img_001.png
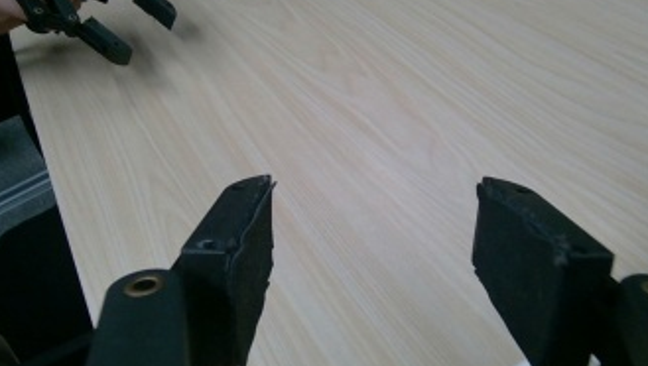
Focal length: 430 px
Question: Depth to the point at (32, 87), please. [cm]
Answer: Maybe 42.5 cm.

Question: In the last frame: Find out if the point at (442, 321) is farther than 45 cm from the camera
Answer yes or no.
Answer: no

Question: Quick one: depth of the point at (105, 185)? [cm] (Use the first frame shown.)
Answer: It's roughly 33.2 cm from the lens.

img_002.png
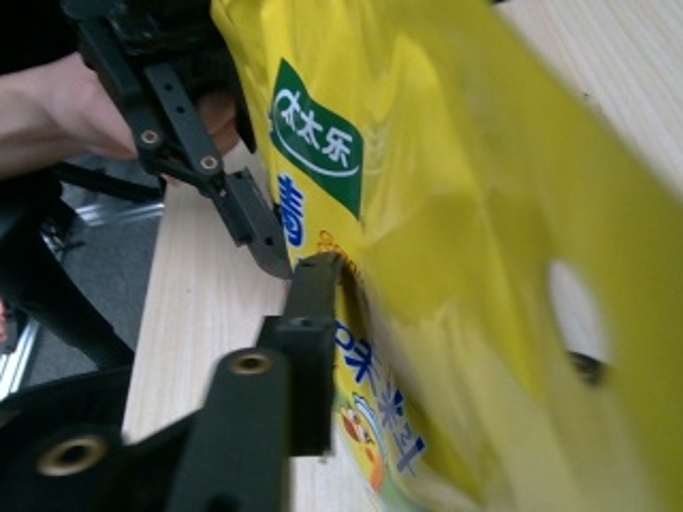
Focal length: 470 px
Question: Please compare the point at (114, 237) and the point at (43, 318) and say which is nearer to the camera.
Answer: Going with the point at (43, 318).

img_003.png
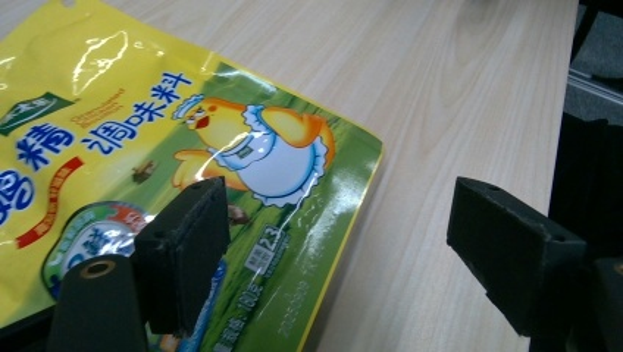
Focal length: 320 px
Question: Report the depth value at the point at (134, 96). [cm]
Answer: The depth is 16.1 cm.

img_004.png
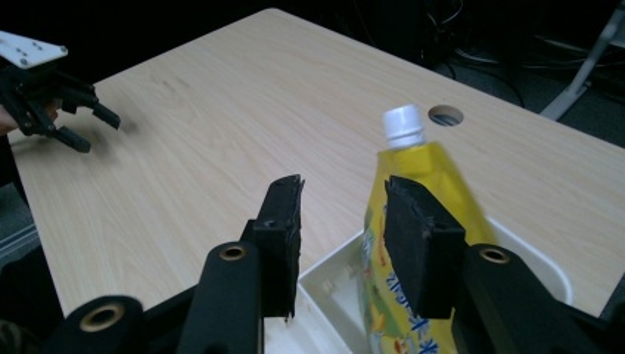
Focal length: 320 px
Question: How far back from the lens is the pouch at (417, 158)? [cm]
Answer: It's 16.3 cm away.

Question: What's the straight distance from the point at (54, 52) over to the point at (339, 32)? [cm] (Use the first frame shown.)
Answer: I'd say 30.9 cm.

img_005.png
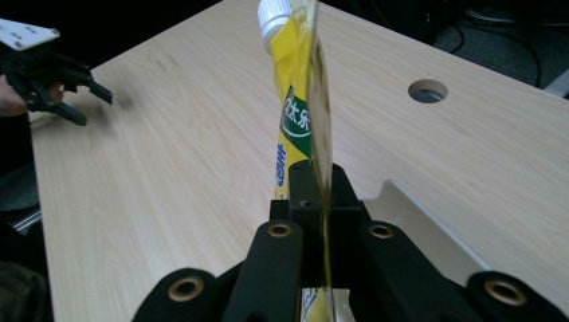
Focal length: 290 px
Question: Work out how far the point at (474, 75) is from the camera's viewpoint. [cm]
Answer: It's about 39.0 cm away.

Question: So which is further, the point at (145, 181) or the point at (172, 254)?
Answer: The point at (145, 181), it's more distant.

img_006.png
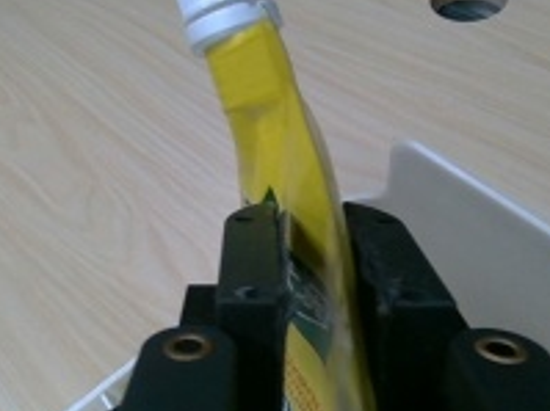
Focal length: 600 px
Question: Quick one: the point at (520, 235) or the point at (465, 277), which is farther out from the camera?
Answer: The point at (465, 277), I'd say.

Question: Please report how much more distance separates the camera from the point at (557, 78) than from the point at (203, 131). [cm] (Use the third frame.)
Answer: Just about 6.9 cm.

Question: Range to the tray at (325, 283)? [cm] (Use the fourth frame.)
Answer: The depth is 29.9 cm.

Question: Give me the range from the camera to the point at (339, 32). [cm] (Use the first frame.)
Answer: Around 39.9 cm.

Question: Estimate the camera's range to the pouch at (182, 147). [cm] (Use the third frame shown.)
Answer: Roughly 14.0 cm.

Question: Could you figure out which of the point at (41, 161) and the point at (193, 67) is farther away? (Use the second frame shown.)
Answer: The point at (41, 161), I'd say.

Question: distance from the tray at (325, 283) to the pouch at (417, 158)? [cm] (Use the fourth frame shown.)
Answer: They're about 18.0 cm apart.

